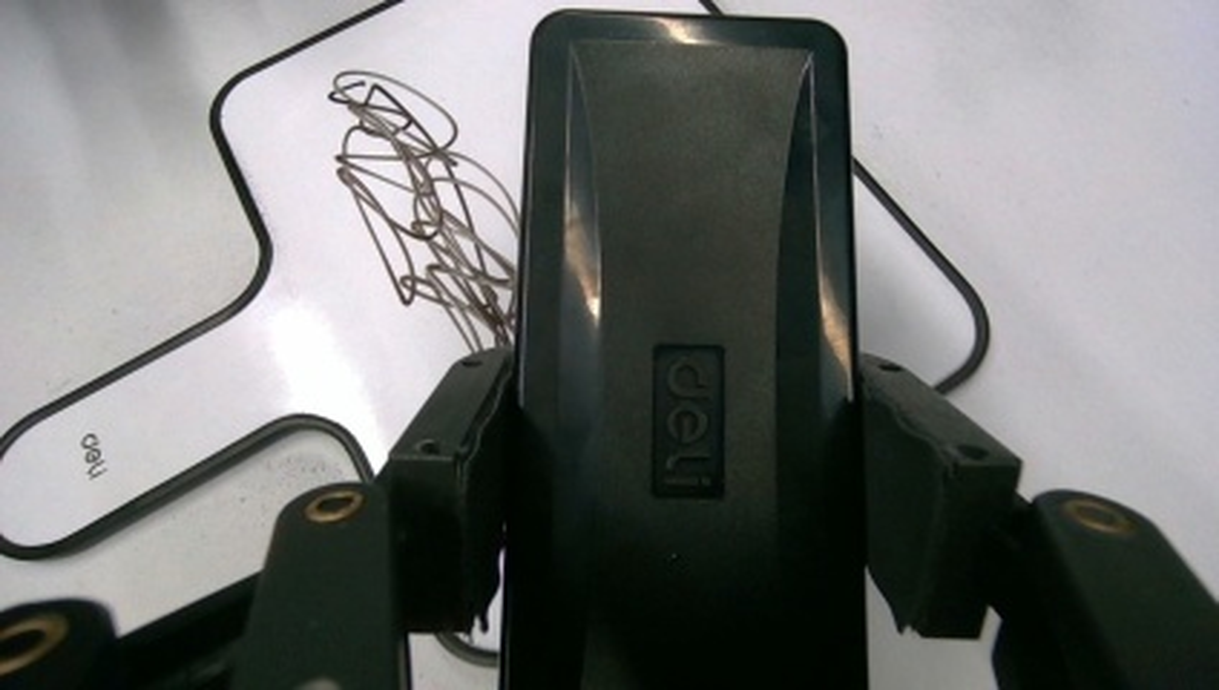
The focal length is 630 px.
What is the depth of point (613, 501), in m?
0.075
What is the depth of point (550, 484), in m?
0.075
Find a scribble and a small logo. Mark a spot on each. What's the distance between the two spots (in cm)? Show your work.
Scribble: pixel (432, 211), depth ~ 18.5 cm
Small logo: pixel (688, 366), depth ~ 7.8 cm
Gap across the image ~ 7.5 cm
Depth gap = 18.5 - 7.8 = 10.7 cm
Total distance = sqrt(gap across the image**2 + depth gap**2) = sqrt(7.5**2 + 10.7**2) = 13.1 cm
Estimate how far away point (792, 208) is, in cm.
8.1
